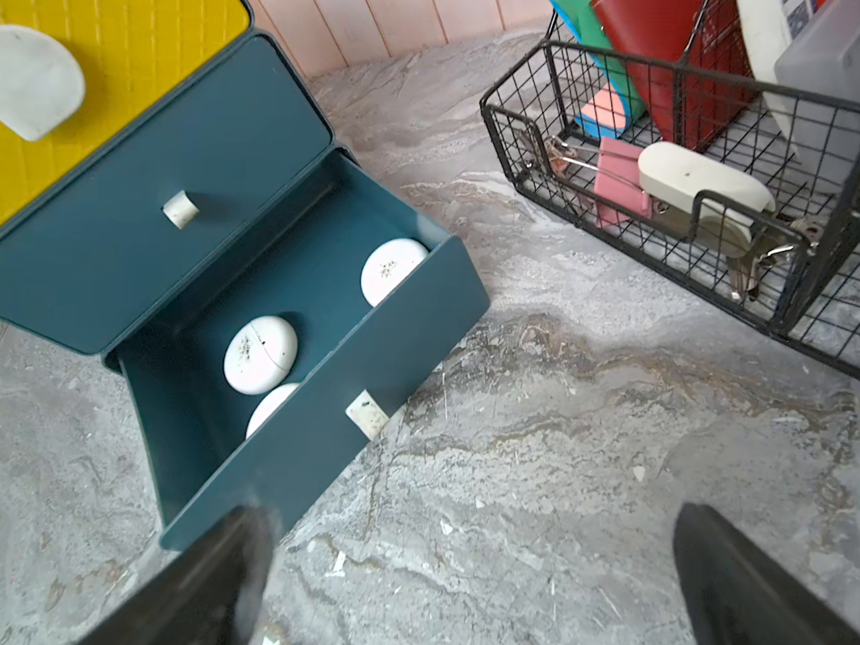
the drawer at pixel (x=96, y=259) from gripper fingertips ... 24.5 cm.
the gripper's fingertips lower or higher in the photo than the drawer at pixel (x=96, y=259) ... Lower.
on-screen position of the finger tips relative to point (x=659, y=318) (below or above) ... Below.
